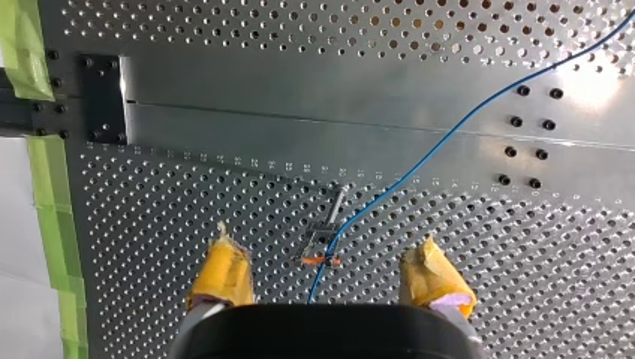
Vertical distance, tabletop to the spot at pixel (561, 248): 0 cm
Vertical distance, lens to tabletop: 47 cm
